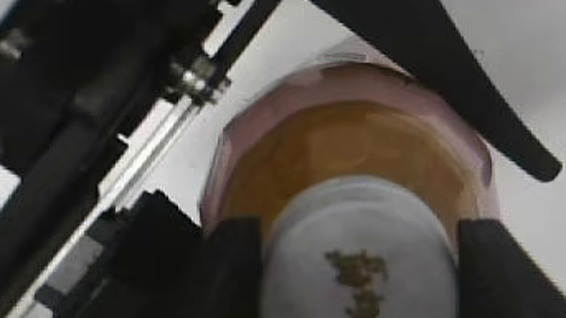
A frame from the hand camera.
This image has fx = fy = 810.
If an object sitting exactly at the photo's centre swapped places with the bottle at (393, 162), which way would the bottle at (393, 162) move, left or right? left
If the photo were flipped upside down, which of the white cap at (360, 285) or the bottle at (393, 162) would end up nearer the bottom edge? the bottle
